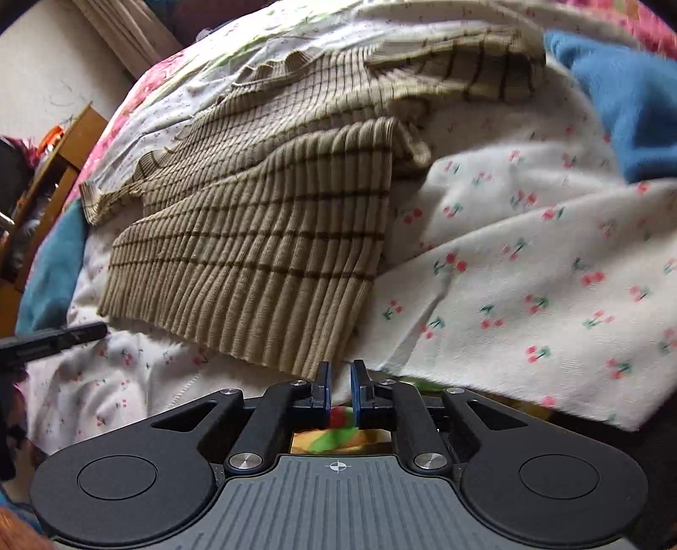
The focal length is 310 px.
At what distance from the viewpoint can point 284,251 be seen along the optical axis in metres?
0.217

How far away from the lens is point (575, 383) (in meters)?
0.103

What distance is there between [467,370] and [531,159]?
0.509 ft

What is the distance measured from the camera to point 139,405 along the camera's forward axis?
22.6 cm

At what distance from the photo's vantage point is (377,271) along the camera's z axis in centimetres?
20.2

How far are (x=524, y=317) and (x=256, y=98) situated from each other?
16.51 inches

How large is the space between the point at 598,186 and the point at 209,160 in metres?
0.406

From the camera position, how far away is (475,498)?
0.044 m

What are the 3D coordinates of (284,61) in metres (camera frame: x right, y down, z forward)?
(-0.082, -0.347, 0.376)

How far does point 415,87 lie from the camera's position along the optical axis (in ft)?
0.803

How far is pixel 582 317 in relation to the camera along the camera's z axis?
11.8cm

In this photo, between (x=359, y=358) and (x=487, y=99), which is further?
(x=487, y=99)

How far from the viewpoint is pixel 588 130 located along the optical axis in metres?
0.179

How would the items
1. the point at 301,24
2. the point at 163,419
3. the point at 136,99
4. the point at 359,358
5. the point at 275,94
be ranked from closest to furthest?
1. the point at 163,419
2. the point at 359,358
3. the point at 275,94
4. the point at 301,24
5. the point at 136,99

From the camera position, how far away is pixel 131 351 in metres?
0.266

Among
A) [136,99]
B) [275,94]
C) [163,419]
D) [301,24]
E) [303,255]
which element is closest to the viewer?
[163,419]

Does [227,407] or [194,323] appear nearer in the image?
[227,407]

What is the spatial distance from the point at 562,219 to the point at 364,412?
148mm

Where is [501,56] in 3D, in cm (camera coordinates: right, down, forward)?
(15.9, -23.3, 21.6)

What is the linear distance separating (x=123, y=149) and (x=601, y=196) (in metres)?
0.827

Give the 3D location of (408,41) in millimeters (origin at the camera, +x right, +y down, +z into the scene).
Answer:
(84, -303, 284)

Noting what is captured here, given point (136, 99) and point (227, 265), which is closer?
point (227, 265)

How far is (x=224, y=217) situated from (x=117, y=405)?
207 mm
